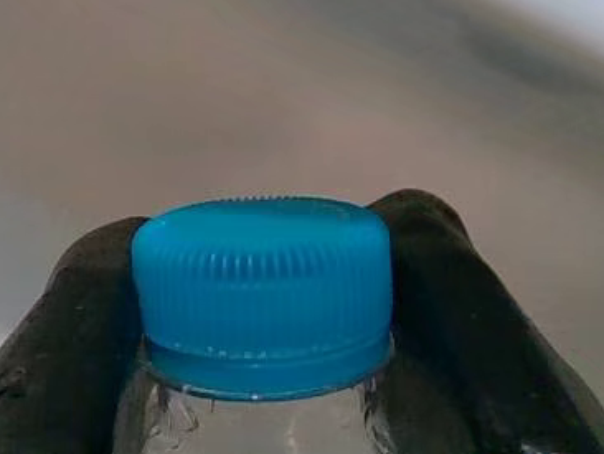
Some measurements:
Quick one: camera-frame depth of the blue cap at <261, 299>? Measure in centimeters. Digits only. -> 7.1
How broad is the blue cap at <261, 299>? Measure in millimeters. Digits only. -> 29
